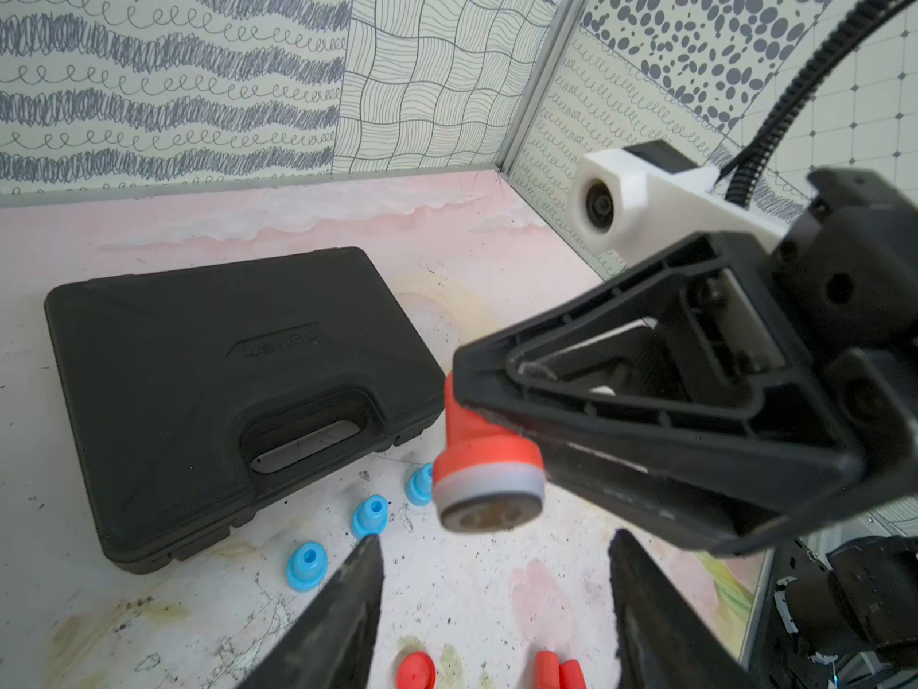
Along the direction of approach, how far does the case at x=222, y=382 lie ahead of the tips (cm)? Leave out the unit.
15.9
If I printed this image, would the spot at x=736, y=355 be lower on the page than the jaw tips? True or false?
False
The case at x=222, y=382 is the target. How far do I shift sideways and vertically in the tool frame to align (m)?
left: 0.188; down: 0.058
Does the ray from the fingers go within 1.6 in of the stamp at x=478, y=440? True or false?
True
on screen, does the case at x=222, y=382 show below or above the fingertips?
Above
